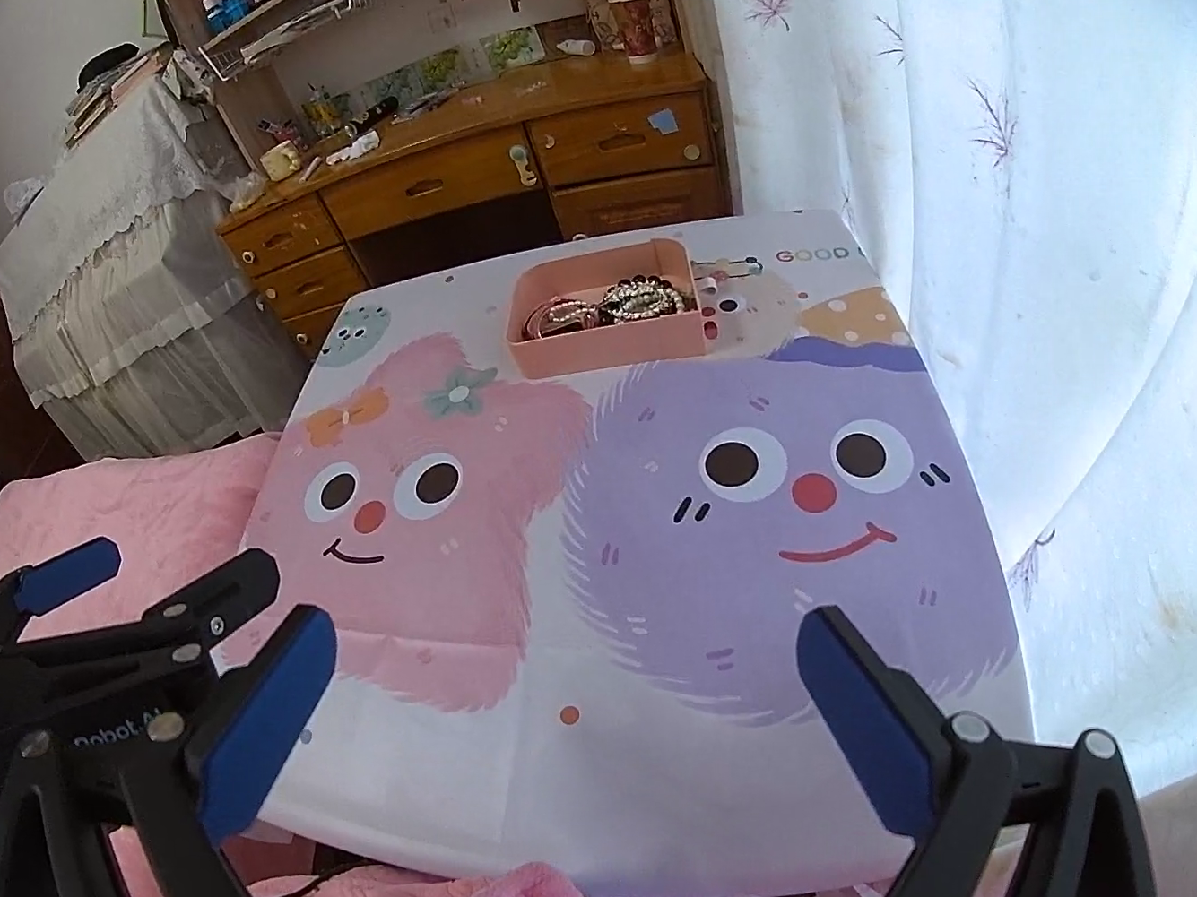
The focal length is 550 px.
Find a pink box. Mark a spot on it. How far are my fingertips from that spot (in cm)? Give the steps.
Where the fingertips would meet: pixel (571, 600), depth ≈ 12.9 cm
Pink box: pixel (676, 335), depth ≈ 46.1 cm
Forward = object depth - fingertip depth = 46.1 - 12.9 = 33.2 cm
Right of the fingertips ≈ 9.3 cm
Down from the fingertips ≈ -13.5 cm
Distance = sqrt(forward^2 + right^2 + down^2) = sqrt(33.2^2 + 9.3^2 + (-13.5)^2) = 37.0 cm
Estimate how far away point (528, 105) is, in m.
0.907
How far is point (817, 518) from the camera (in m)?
0.354
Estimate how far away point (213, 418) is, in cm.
155.4
